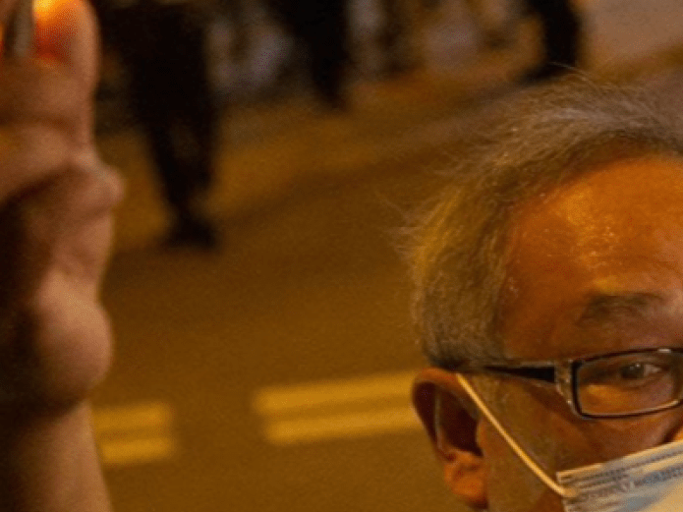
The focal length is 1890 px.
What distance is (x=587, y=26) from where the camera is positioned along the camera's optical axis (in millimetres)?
14076

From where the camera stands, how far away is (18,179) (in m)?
1.07

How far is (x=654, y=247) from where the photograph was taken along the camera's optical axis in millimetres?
2019

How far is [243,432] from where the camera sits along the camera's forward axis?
260 inches

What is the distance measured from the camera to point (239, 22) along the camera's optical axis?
13.7m

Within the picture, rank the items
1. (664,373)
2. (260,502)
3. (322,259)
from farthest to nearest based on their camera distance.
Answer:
(322,259) > (260,502) > (664,373)

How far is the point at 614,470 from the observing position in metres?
2.04

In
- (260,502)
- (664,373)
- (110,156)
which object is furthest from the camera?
(110,156)

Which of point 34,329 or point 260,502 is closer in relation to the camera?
point 34,329

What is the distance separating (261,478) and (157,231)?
388 centimetres

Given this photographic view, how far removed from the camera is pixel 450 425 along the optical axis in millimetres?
2205

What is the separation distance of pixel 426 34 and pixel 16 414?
44.6 feet

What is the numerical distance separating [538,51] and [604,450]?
1086 centimetres

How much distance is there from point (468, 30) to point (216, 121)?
527cm

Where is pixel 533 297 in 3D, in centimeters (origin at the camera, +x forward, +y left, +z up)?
(206, -21, -5)

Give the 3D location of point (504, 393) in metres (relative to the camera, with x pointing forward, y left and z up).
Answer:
(2.09, -0.18, -0.15)

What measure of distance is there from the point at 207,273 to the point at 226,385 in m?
1.91

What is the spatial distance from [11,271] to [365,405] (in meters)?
5.62

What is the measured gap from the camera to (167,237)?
9.68 m

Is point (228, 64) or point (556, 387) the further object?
point (228, 64)

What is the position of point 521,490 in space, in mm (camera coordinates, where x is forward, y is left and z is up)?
(2088, -199, -261)

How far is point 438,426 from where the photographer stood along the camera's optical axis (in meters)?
2.22

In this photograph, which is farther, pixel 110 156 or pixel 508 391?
pixel 110 156
